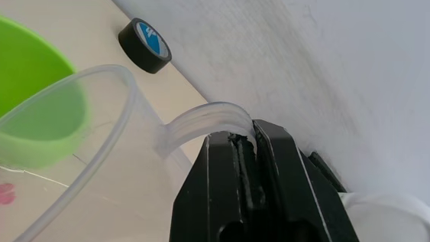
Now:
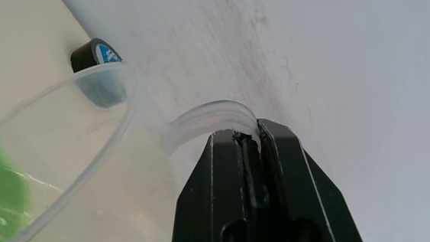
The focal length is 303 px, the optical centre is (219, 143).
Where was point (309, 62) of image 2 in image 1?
[331, 6]
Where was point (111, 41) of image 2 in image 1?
[149, 21]
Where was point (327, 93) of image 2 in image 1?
[354, 34]
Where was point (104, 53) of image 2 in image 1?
[144, 30]
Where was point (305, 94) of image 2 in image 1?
[332, 39]
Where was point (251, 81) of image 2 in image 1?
[278, 35]
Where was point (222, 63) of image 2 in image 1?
[248, 23]
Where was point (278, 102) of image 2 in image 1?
[306, 51]
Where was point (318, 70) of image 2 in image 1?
[341, 12]
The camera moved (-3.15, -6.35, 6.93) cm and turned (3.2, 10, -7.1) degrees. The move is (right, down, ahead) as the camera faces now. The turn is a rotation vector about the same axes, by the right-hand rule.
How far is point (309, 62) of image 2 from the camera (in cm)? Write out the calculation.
Same point in image 1: (331, 6)
Lens distortion: small
With the camera's turn undone = (331, 6) rotated by (-3.2, -10, 7.1) degrees = (286, 43)
Disparity in x = 286 - 309 = -23 px
Pixels from centre = 286 - 219 = 67 px
Depth = (focal length * move right - pixels from centre * move ahead) / disparity = (303 * (-3.15) - 67 * 6.93) / (-23) = (-954.45 - 464.31) / (-23) = -1418.76 / (-23) = 61.7 cm
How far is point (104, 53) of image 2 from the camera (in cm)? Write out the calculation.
Same point in image 1: (144, 30)
Lens distortion: small
With the camera's turn undone = (144, 30) rotated by (-3.2, -10, 7.1) degrees = (102, 31)
Disparity in y = 31 - 53 = -22 px
Pixels from centre = 31 - 143 = -112 px
Depth = (focal length * move down - pixels from centre * move ahead) / disparity = (303 * (-6.35) - (-112) * 6.93) / (-22) = (-1924.05 - (-776.16)) / (-22) = -1147.89 / (-22) = 52.2 cm
